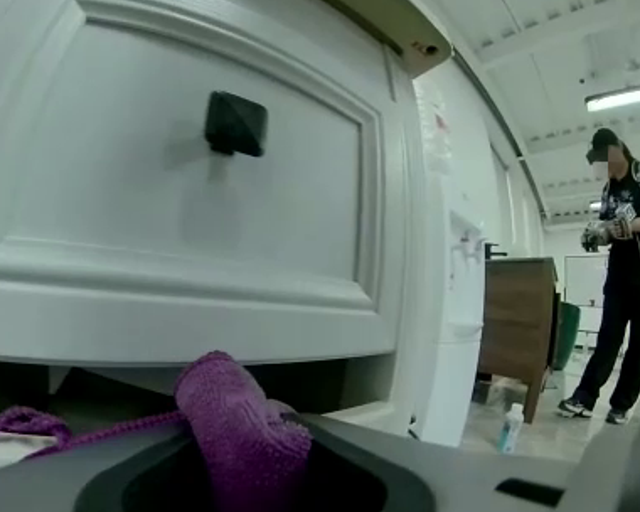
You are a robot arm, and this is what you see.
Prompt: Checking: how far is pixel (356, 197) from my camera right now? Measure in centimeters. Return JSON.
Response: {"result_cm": 18.4}

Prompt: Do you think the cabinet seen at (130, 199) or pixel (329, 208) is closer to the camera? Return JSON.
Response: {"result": "cabinet seen at (130, 199)"}

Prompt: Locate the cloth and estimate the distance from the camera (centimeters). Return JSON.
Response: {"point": [245, 453], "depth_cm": 6.2}

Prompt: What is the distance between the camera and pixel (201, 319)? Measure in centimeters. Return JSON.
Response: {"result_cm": 9.7}

